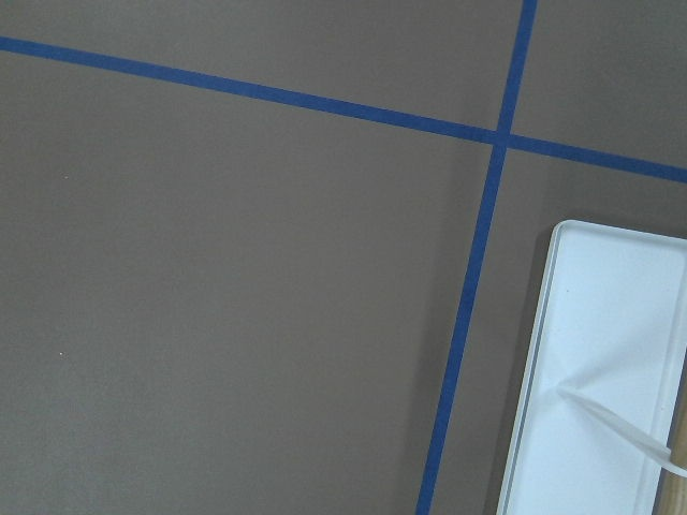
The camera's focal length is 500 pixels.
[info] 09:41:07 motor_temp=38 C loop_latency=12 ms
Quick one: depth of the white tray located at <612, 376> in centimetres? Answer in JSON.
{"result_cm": 35.4}
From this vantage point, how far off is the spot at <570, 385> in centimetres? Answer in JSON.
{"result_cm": 35.5}
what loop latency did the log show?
12 ms
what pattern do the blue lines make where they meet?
a cross shape
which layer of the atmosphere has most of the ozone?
the stratosphere
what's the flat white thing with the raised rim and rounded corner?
tray
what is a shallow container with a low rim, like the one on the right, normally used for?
holding
